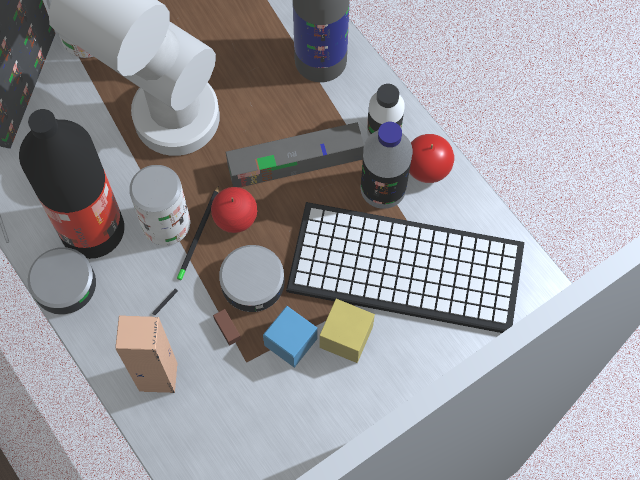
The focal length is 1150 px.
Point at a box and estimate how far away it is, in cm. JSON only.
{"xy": [295, 155], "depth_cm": 156.8}
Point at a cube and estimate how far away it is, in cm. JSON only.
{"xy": [290, 336], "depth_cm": 146.3}
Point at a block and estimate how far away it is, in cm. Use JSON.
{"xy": [227, 327], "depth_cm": 150.1}
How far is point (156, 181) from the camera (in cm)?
146.5
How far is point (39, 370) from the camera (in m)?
2.442
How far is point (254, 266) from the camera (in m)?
1.515
